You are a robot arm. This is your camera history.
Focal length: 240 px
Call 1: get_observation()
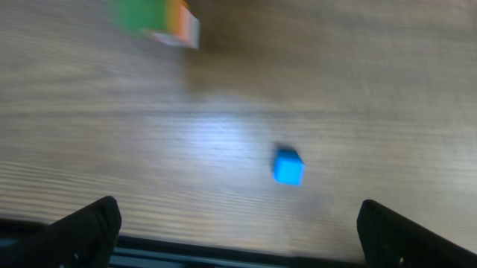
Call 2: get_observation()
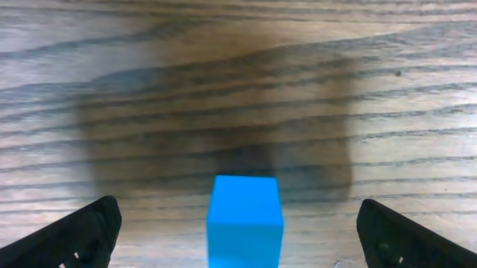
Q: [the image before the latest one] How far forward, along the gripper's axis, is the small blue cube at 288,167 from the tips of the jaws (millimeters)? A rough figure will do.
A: 135 millimeters
